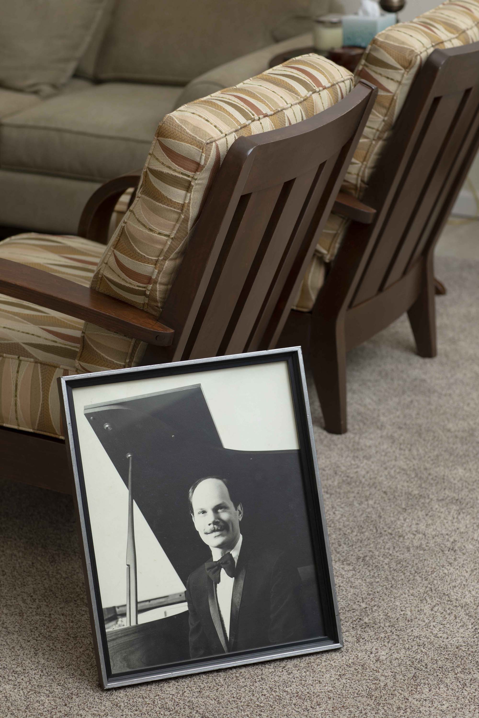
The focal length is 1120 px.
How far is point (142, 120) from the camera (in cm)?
334.0
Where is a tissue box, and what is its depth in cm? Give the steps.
Pixel: (365, 28)
Opposite edges: (343, 35), (396, 17)
Size in pixels = √((396 - 343)² + (35 - 17)²) = 56 px
Real size ≈ 14.8 cm
Depth = focal length × real size / size in pixels = 1120 × 14.8 / 56 = 296.0 cm
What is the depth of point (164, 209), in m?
1.712
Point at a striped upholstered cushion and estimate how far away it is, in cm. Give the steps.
Pixel: (191, 182)
Opposite edges: (77, 365), (309, 54)
Size in pixels = √((309 - 77)² + (365 - 54)²) = 388 px
Real size ≈ 60.7 cm
Depth = focal length × real size / size in pixels = 1120 × 60.7 / 388 = 175.2 cm
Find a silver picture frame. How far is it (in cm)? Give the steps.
Pixel: (125, 470)
Opposite edges: (174, 364), (205, 668)
Size in pixels = √((205 - 174)² + (668 - 364)²) = 306 px
Real size ≈ 48.8 cm
Depth = focal length × real size / size in pixels = 1120 × 48.8 / 306 = 178.6 cm
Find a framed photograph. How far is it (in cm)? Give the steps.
Pixel: (201, 514)
Opposite edges: (181, 362), (218, 666)
Size in pixels = √((218 - 181)² + (666 - 362)²) = 306 px
Real size ≈ 49.2 cm
Depth = focal length × real size / size in pixels = 1120 × 49.2 / 306 = 180.1 cm
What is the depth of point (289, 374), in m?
1.825
